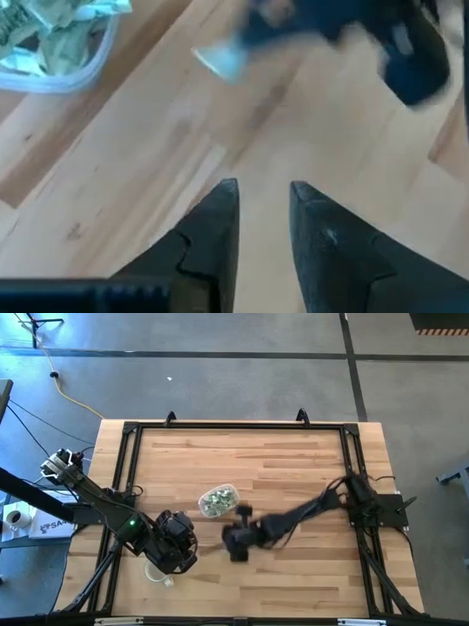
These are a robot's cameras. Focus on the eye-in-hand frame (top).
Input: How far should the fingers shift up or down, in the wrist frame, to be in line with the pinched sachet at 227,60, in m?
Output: Up by 0.006 metres
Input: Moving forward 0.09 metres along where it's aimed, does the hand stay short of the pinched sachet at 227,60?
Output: Yes
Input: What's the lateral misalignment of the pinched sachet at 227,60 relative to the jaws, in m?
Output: Left by 0.014 metres
